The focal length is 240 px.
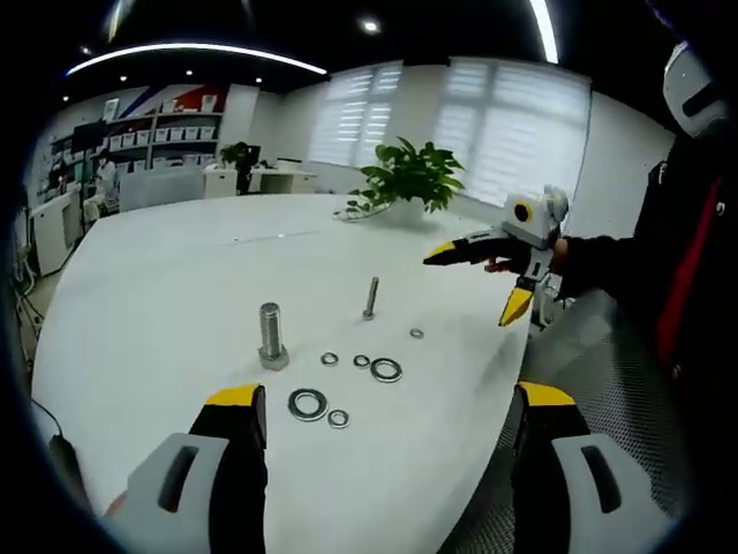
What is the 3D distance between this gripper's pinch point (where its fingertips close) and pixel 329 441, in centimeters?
10.1

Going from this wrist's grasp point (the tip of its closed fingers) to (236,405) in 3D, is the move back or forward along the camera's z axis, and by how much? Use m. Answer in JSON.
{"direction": "back", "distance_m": 0.040}

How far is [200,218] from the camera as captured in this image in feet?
1.948

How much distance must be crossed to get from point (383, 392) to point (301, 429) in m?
0.092

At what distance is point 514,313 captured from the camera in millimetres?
233

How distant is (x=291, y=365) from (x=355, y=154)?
3512 millimetres

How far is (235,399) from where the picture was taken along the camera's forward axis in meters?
0.078

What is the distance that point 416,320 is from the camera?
37.2 cm

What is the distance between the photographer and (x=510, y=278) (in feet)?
2.288

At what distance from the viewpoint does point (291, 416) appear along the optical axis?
18.1cm

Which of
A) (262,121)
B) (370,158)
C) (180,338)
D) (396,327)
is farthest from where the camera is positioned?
(262,121)

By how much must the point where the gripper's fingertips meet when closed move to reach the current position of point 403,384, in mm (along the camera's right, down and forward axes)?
(20, 51, 132)

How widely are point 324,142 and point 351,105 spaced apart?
2.524 ft

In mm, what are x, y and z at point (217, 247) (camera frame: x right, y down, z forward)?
(-357, -78, 443)

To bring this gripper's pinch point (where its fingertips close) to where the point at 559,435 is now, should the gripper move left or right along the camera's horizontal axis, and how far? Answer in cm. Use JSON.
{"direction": "right", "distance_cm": 6.1}

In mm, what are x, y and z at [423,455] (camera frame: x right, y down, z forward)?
(37, 149, 172)

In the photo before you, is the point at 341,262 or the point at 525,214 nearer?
the point at 525,214

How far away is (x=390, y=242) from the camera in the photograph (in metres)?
0.730

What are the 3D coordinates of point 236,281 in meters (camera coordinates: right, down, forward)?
(-0.234, -0.004, 0.348)

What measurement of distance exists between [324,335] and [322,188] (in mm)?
3772

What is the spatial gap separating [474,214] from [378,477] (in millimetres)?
2583

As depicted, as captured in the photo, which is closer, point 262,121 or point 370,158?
point 370,158

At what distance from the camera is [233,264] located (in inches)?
15.46

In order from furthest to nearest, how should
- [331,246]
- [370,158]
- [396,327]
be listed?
[370,158] > [331,246] > [396,327]

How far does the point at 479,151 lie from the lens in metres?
2.163

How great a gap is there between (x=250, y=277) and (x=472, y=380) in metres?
0.370

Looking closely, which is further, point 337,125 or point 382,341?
point 337,125
